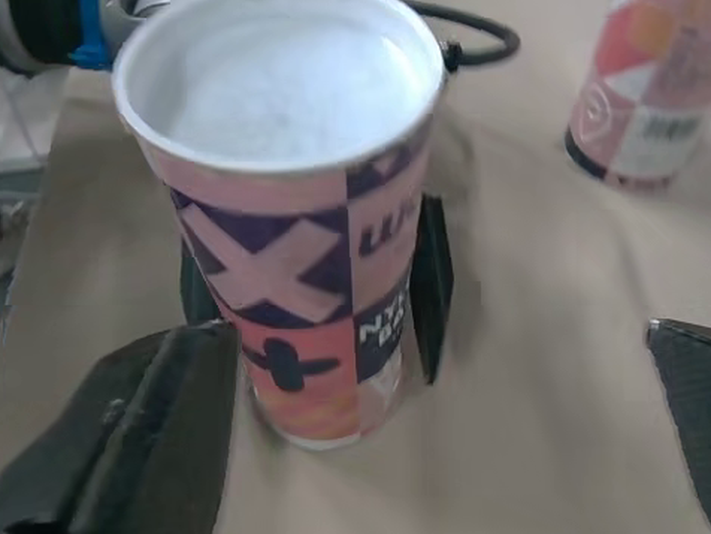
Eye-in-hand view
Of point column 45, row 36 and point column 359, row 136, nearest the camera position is point column 359, row 136.
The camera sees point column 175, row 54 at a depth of one hundred thirty-six millimetres.
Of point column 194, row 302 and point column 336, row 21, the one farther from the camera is point column 194, row 302.
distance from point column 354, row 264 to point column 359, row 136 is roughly twenty-nine millimetres
